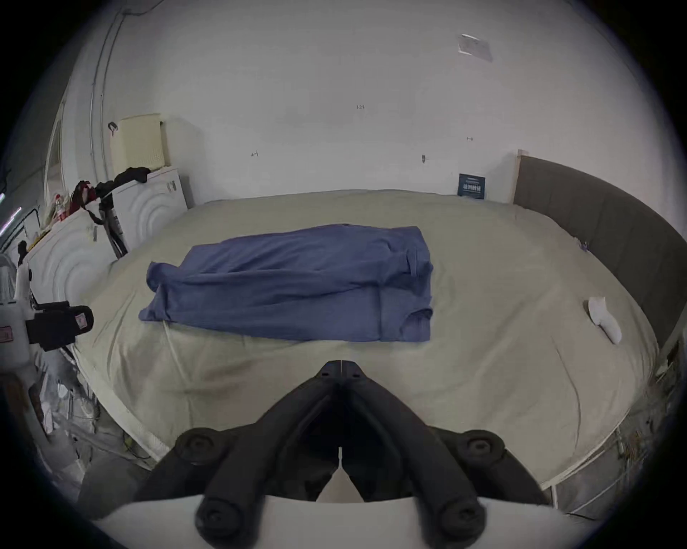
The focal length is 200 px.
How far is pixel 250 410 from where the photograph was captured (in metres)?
0.179

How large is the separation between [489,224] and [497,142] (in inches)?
29.57

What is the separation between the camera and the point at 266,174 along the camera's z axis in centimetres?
110.4

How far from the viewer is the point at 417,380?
20.8 cm

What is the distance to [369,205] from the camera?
2.434 feet

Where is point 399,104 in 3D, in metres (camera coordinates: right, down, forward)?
(0.295, -0.897, 0.794)

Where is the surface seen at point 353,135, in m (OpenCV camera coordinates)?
(0.055, -0.748, 0.930)

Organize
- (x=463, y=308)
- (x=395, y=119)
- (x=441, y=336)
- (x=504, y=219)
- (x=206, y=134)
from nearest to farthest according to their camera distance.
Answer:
(x=441, y=336) → (x=463, y=308) → (x=504, y=219) → (x=395, y=119) → (x=206, y=134)

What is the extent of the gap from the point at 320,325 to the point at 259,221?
1.743 feet

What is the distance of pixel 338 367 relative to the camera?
10.2cm

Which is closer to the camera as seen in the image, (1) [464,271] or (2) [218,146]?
(1) [464,271]

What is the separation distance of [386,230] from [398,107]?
2.828ft

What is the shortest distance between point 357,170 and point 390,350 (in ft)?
3.431

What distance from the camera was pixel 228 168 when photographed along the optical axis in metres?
1.093

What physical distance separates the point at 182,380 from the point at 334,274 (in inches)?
11.34

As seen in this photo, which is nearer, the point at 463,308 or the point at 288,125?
the point at 463,308

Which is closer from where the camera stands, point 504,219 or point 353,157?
point 504,219

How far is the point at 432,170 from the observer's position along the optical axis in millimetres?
975

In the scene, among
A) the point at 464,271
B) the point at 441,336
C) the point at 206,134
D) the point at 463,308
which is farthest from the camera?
the point at 206,134

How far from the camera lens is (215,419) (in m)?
0.162

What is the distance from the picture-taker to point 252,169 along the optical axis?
1.088 metres

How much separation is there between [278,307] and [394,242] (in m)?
0.272

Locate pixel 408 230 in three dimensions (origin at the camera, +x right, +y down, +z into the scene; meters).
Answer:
(0.159, -0.108, 0.472)
